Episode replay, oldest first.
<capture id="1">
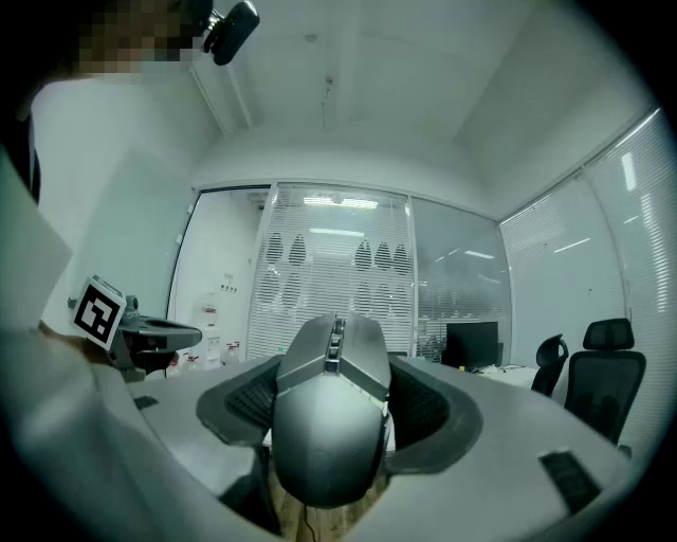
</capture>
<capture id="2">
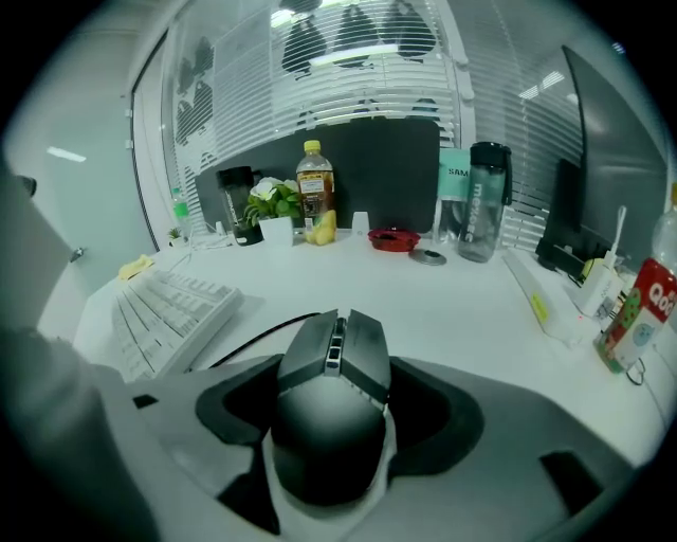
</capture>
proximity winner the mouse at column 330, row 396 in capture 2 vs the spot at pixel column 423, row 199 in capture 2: The mouse at column 330, row 396 in capture 2
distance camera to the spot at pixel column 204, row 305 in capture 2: 118 millimetres
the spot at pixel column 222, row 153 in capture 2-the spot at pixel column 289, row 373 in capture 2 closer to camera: The spot at pixel column 289, row 373 in capture 2
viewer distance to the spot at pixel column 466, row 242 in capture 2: 232 millimetres
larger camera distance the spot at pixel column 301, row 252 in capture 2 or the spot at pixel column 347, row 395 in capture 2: The spot at pixel column 301, row 252 in capture 2
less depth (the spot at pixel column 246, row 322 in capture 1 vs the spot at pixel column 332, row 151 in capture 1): The spot at pixel column 246, row 322 in capture 1
